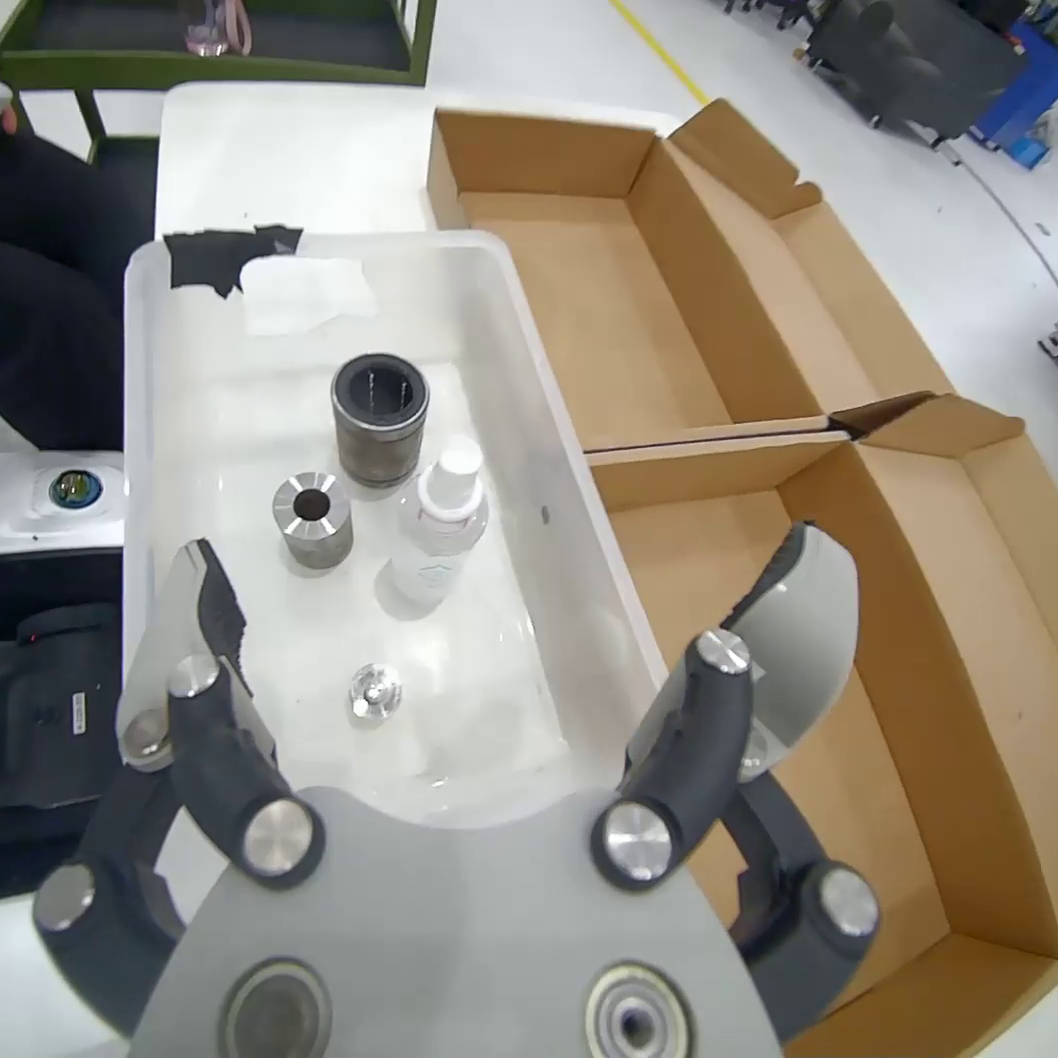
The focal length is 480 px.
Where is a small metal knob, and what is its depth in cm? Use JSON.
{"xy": [376, 690], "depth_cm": 24.7}
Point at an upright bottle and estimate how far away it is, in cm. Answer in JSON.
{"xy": [441, 536], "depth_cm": 19.6}
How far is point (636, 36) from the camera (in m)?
2.196
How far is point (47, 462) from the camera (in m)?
0.497
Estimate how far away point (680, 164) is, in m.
0.413
